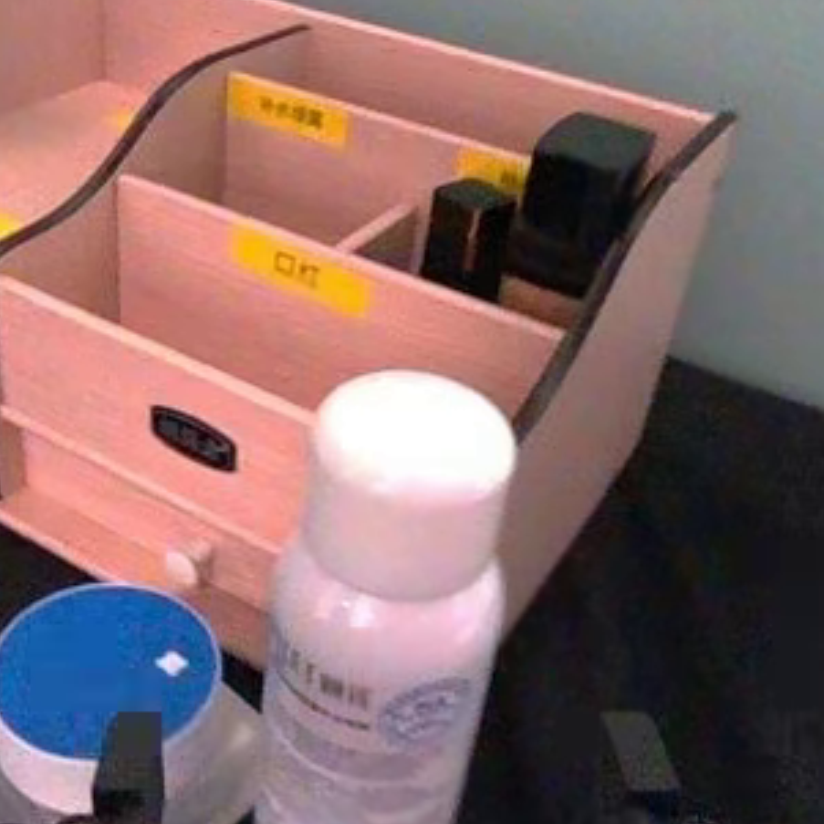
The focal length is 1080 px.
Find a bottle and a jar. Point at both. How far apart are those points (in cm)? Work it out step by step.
Bottle: at (370, 683), depth ~ 18.9 cm
Jar: at (97, 693), depth ~ 24.3 cm
Offset across the image ~ 6.2 cm
Depth offset = 24.3 - 18.9 = 5.4 cm
Total distance = sqrt(offset across the image**2 + depth offset**2) = sqrt(6.2**2 + 5.4**2) = 8.2 cm
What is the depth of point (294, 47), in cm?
41.1
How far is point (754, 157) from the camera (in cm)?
44.6
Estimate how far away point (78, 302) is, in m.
0.359
